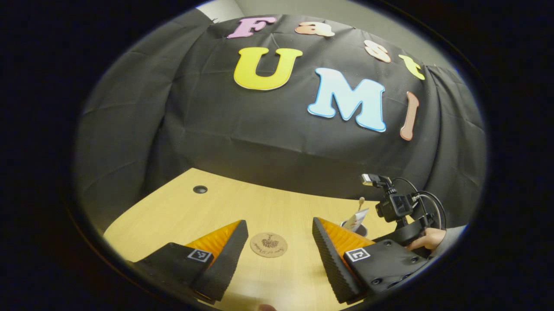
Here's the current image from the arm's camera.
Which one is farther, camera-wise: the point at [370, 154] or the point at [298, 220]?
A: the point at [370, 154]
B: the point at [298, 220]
A
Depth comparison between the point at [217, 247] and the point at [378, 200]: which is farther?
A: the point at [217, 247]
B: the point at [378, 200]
B
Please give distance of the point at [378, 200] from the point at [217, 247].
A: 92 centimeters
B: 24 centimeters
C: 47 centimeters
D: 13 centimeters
A
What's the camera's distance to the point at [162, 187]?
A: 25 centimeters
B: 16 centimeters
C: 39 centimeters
C
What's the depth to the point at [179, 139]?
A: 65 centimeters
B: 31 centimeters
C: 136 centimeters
A
